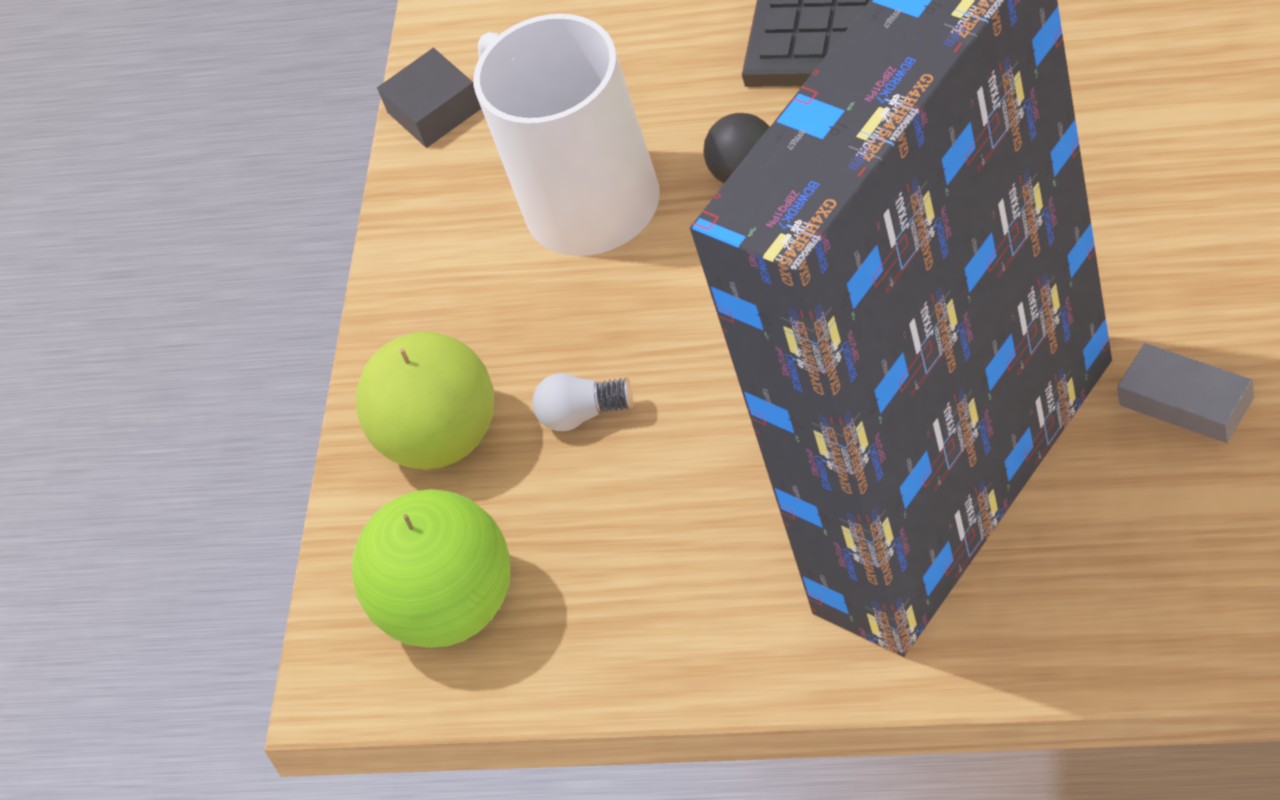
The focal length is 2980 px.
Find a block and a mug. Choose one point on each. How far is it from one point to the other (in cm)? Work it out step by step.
Block: pixel (1185, 392), depth ≈ 143.2 cm
Mug: pixel (575, 152), depth ≈ 152.5 cm
Offset in the image plane ≈ 32.0 cm
Depth offset = 152.5 - 143.2 = 9.3 cm
Distance = sqrt(offset in the image plane^2 + depth offset^2) = sqrt(32.0^2 + 9.3^2) = 33.3 cm
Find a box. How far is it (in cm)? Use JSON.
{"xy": [910, 297], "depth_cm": 126.1}
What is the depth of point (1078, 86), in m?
1.58
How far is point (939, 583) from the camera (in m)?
1.40
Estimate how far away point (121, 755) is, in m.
2.39
